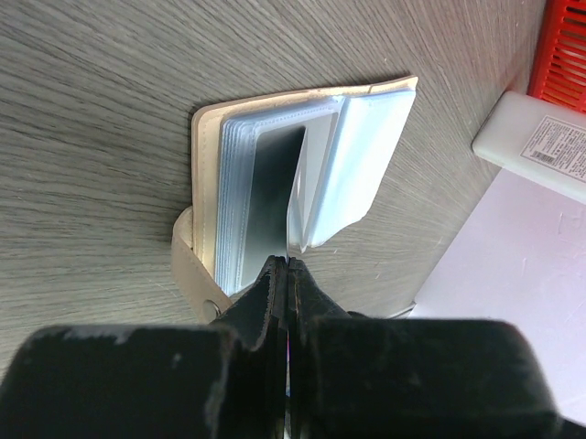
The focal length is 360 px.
closest to lens, the spot at 464,312 or the spot at 346,37: the spot at 346,37
est. distance the spot at 211,308 to the spot at 297,80: 9.9 cm
est. distance the spot at 47,226 to the spot at 346,37: 14.0 cm
